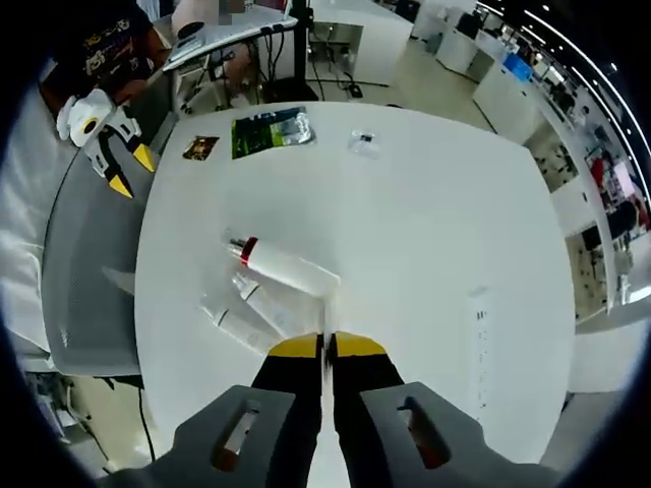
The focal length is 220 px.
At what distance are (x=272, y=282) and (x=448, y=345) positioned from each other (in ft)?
0.952

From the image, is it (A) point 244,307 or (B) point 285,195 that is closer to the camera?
(A) point 244,307

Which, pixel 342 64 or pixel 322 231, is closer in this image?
pixel 322 231

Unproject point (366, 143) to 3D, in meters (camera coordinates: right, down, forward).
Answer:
(0.075, -0.184, 0.377)

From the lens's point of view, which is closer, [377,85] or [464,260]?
[464,260]

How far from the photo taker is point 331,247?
307 mm

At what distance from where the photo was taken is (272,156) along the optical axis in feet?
1.143

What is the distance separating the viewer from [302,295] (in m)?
0.283

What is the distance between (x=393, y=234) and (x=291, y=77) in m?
1.762

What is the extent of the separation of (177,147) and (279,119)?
8.94 inches

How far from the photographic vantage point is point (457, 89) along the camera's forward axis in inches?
73.94

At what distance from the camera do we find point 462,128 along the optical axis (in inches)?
17.60

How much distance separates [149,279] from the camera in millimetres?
260

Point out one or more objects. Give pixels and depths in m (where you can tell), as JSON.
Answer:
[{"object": "red band", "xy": [248, 250]}, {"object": "small brown packet", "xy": [200, 148], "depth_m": 0.343}, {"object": "tube", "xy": [326, 315]}]

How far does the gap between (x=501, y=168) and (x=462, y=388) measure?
547mm

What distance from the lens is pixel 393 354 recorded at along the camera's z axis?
26.7 centimetres

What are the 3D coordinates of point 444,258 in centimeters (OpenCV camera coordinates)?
(19.3, 3.1, 31.9)

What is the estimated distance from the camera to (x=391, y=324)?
28.0cm
